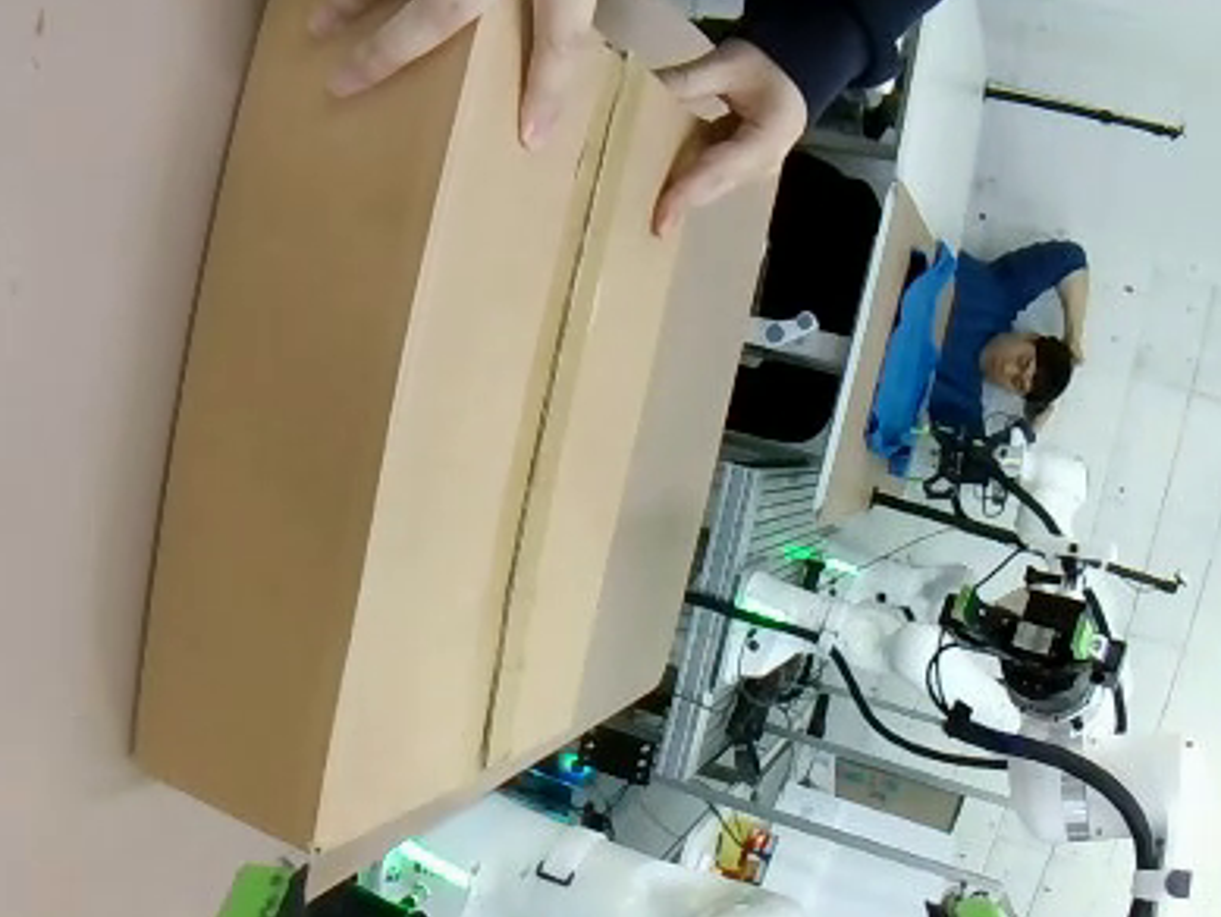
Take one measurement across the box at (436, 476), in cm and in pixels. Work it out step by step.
True size ~ 30.9 cm
Edges: (362, 833), (520, 77)
Size in the image = sqrt((520 - 362)**2 + (833 - 77)**2) = 772 px
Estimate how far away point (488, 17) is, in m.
0.368
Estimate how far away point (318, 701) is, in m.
0.422
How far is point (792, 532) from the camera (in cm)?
223.2
